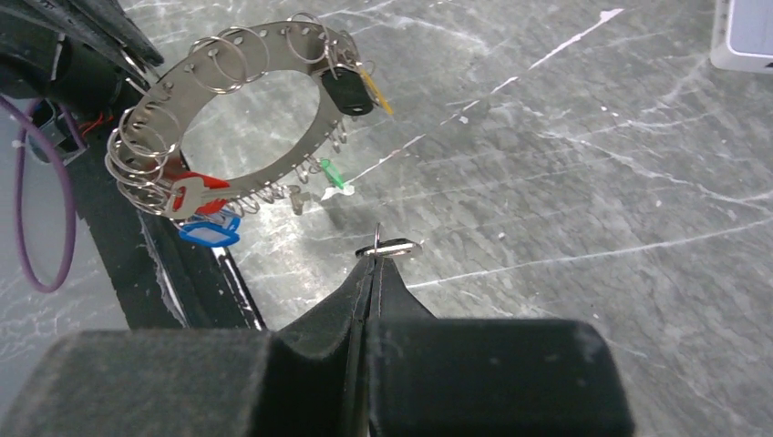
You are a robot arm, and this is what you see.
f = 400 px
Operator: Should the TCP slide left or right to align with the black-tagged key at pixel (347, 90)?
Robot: Left
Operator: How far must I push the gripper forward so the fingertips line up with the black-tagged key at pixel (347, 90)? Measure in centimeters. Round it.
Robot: 11 centimeters
